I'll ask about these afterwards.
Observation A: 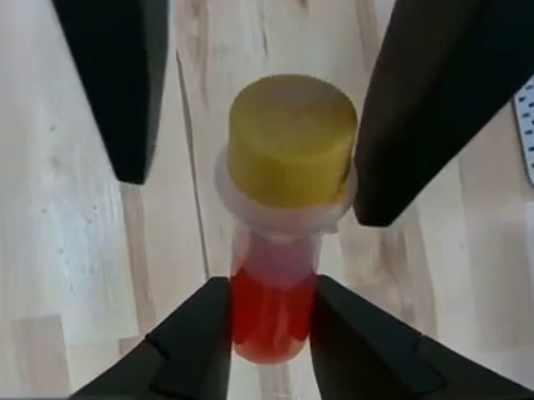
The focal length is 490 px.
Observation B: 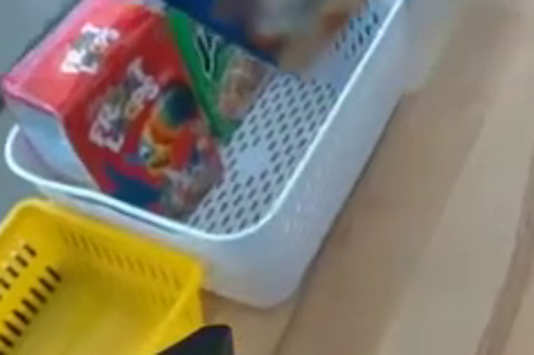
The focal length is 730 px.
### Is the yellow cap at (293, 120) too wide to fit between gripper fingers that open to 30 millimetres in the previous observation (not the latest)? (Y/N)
N.

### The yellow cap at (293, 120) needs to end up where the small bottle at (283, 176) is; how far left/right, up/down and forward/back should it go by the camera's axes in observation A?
Left by 1 millimetre, down by 7 millimetres and back by 1 millimetre.

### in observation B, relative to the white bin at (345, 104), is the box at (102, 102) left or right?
Left.

